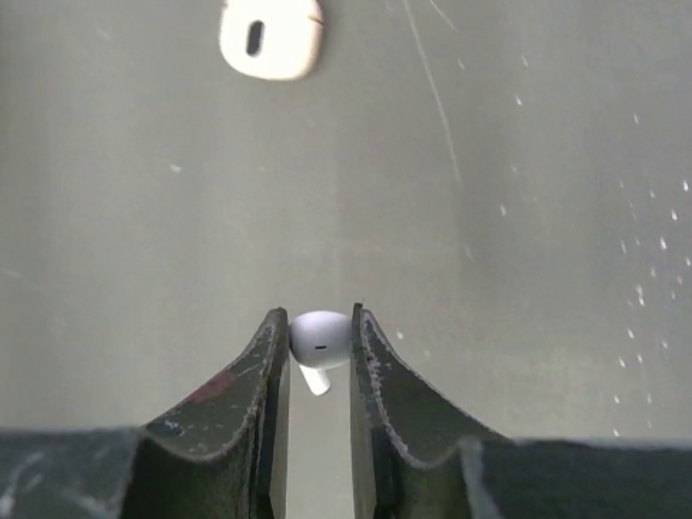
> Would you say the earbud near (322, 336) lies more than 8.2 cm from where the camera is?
Yes.
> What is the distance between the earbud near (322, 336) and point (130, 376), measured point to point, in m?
~0.268 m.
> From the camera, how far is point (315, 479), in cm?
~31.0 cm.
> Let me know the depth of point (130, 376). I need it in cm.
~37.2 cm.
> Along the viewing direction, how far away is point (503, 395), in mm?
~257 mm.
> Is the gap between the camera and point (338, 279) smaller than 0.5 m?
Yes.
